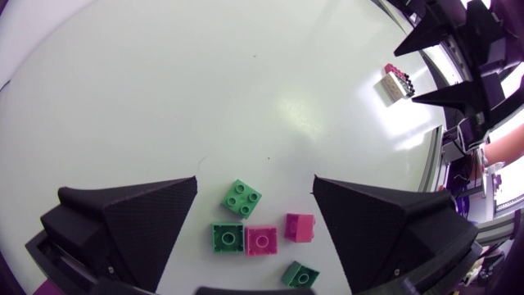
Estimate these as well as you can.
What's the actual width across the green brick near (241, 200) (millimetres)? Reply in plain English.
The green brick near (241, 200) has a width of 30mm.
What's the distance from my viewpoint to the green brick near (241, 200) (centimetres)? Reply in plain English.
The estimated depth of the green brick near (241, 200) from the camera is 18.0cm.
